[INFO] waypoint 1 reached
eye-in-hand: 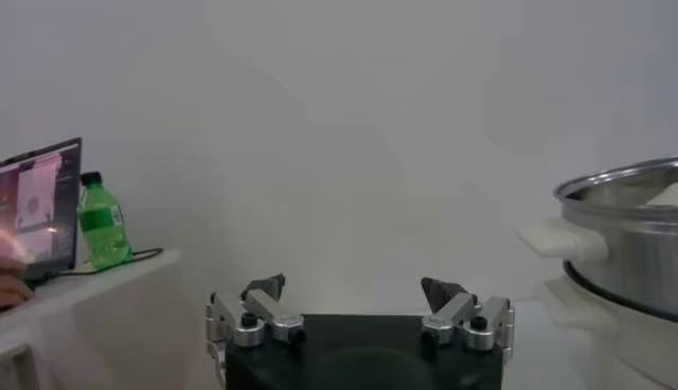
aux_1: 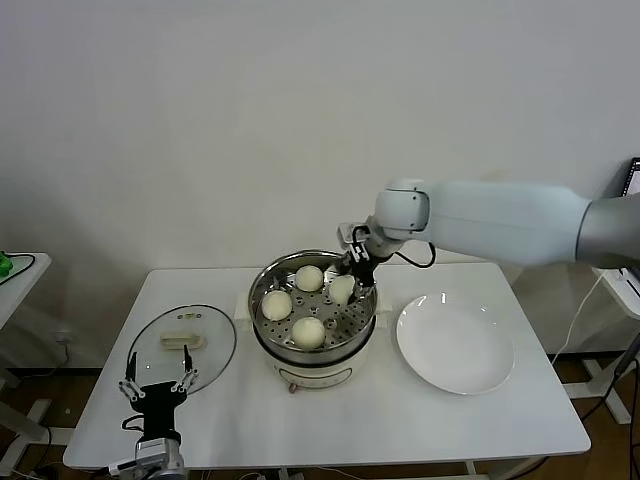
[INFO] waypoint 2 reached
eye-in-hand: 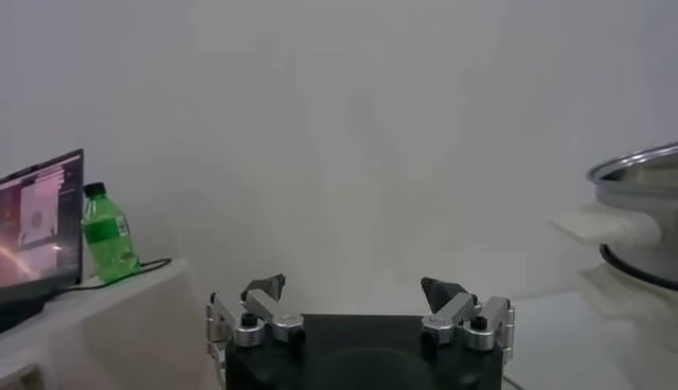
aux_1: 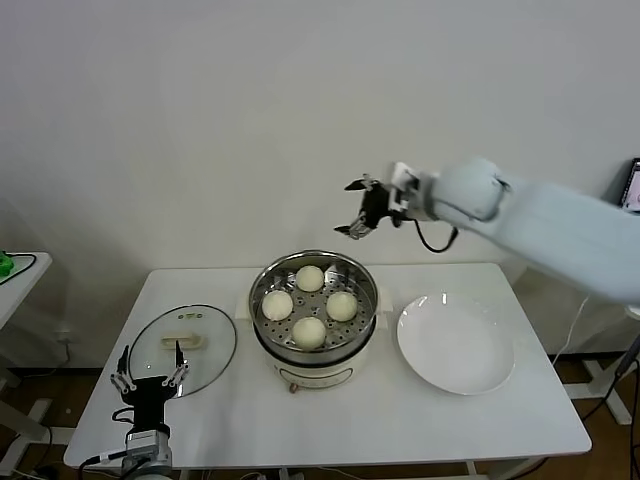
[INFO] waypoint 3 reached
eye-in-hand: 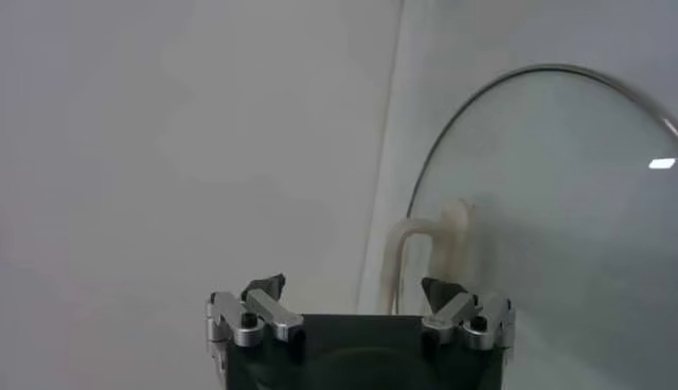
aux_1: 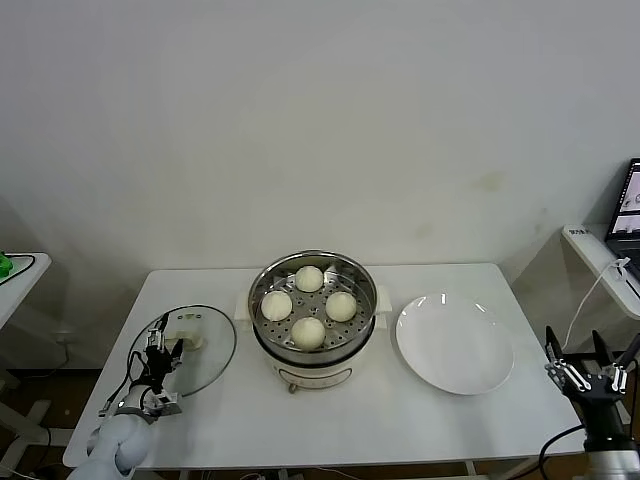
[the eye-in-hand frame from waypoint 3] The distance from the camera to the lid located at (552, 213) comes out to 0.191 m.
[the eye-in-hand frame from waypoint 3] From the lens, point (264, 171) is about 0.500 m away.
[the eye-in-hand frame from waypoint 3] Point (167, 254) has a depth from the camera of 0.493 m.
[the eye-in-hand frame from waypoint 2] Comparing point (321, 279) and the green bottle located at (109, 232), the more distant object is point (321, 279).
